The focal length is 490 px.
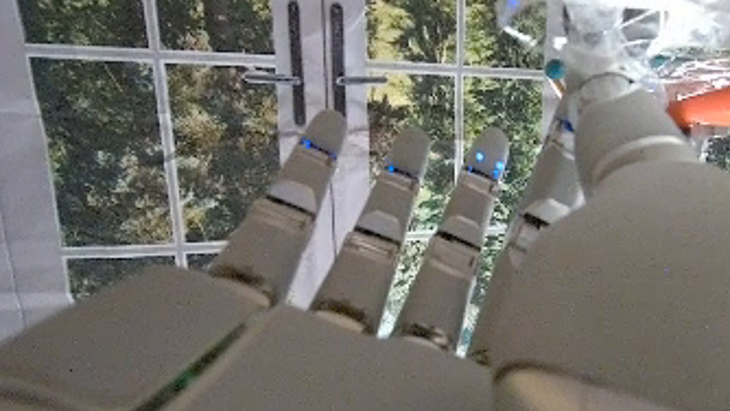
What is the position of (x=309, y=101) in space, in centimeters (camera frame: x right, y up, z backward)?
(-5.7, 11.2, -61.0)

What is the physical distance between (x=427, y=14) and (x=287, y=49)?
0.17 metres

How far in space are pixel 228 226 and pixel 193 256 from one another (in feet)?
0.17

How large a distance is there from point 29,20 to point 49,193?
163 millimetres

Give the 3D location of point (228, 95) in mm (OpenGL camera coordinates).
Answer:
(-143, 114, -609)

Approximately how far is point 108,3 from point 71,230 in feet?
0.76

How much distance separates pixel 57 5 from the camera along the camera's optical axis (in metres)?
0.59

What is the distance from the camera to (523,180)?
0.64 m

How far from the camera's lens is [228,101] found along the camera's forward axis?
24.05 inches

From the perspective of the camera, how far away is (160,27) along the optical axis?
594mm

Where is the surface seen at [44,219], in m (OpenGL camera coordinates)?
(-0.333, -0.017, -0.638)

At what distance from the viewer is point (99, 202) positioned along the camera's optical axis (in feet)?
2.08

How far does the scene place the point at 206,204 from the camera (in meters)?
0.64

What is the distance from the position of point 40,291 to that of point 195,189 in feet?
0.65

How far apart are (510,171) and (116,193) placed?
46.4cm

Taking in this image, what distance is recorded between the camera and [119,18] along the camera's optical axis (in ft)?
1.94

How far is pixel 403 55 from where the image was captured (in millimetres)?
604

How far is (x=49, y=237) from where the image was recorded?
2.108ft
